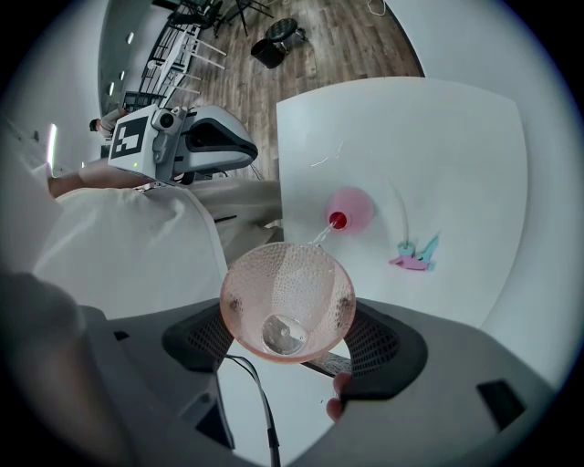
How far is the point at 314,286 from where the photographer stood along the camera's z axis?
75mm

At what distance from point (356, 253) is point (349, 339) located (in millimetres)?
252

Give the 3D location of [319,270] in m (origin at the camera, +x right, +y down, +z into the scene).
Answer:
(0.017, 0.021, 0.076)

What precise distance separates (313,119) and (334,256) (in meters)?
0.324

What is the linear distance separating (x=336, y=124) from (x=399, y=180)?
0.171 m

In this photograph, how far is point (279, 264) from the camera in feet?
0.253

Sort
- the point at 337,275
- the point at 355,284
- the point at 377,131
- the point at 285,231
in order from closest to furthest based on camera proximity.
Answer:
1. the point at 337,275
2. the point at 377,131
3. the point at 355,284
4. the point at 285,231

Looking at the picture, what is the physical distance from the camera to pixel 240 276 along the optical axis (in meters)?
0.074

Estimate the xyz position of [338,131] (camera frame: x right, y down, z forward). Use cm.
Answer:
(10.2, -21.1, 24.3)

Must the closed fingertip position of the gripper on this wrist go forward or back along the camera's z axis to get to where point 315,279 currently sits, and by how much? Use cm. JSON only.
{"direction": "back", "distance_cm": 3.1}

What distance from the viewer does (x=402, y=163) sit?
199mm

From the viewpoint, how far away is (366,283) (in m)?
0.295

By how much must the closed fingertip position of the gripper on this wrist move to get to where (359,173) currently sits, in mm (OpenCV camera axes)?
(147, -172, 142)

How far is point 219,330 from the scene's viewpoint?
0.064 m

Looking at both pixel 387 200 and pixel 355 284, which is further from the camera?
pixel 355 284

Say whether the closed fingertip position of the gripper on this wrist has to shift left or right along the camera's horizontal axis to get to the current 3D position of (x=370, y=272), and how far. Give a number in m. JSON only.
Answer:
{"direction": "right", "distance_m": 0.193}

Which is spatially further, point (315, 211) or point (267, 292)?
point (315, 211)

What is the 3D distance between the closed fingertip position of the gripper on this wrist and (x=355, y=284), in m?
0.275

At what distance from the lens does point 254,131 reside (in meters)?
1.247

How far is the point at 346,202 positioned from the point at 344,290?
240mm

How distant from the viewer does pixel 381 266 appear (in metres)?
0.268

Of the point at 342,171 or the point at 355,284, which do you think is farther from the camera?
the point at 355,284

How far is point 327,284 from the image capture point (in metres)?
0.074

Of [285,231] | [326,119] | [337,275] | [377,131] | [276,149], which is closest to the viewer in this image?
[337,275]

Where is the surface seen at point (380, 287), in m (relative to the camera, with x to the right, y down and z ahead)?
(0.214, 0.129, 0.278)

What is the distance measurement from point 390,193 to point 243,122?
5.696 feet

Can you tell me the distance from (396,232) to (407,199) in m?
0.067
